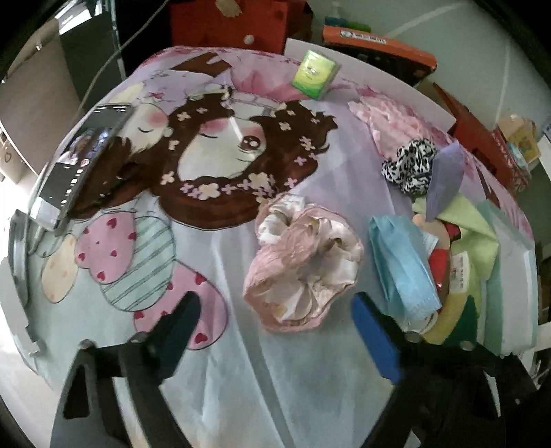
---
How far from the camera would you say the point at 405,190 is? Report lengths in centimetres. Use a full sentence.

The estimated depth of the point at 405,190 from the camera is 18.2 cm.

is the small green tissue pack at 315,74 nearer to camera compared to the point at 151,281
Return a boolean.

false

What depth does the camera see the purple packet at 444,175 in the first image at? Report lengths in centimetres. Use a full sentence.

The purple packet at 444,175 in the first image sits 13.6 cm from the camera.

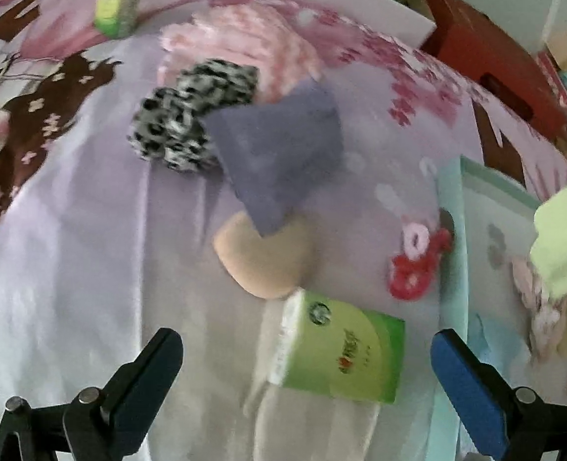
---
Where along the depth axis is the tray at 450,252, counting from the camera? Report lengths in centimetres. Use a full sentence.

Looking through the camera, the tray at 450,252 is about 18.5 cm away.

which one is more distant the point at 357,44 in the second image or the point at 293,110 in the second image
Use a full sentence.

Between the point at 357,44 in the second image and the point at 293,110 in the second image, the greater distance from the camera belongs to the point at 357,44 in the second image.

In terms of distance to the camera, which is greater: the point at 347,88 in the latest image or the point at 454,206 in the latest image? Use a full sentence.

When the point at 347,88 in the latest image and the point at 454,206 in the latest image are compared by camera distance, the farther is the point at 347,88 in the latest image.

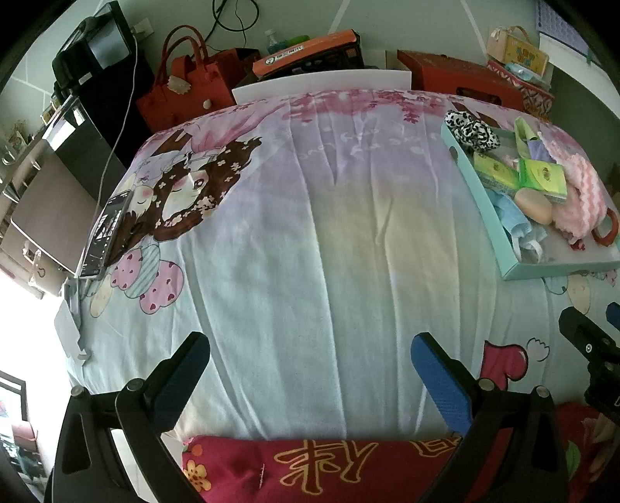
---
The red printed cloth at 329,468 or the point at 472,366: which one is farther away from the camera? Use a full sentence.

As for the red printed cloth at 329,468 and the point at 472,366, the farther away is the point at 472,366.

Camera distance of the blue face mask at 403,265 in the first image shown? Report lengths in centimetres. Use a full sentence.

The blue face mask at 403,265 in the first image shown sits 12.2 cm from the camera.

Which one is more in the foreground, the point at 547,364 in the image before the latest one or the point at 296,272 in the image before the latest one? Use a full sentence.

Looking at the point at 547,364 in the image before the latest one and the point at 296,272 in the image before the latest one, the camera sits closer to the point at 296,272 in the image before the latest one.

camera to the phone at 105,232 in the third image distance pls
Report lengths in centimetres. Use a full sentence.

Relative to the camera, the phone at 105,232 in the third image sits at a depth of 27.8 cm.

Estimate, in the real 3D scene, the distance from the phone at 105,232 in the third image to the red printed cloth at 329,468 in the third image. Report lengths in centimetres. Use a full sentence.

The real-world distance between the phone at 105,232 in the third image and the red printed cloth at 329,468 in the third image is approximately 42.1 cm.

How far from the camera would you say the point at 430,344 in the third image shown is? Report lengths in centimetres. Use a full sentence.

The distance between the lens and the point at 430,344 in the third image shown is 9.0 cm.

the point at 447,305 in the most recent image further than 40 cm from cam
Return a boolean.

false

